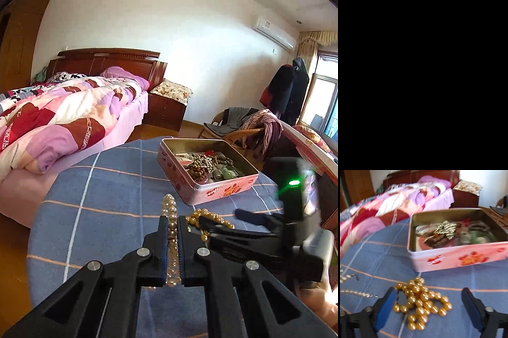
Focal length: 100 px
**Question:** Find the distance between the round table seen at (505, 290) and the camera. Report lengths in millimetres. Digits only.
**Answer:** 120

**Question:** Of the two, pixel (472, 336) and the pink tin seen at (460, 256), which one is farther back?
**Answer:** pink tin seen at (460, 256)

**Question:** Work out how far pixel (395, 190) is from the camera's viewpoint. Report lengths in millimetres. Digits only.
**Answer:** 1201

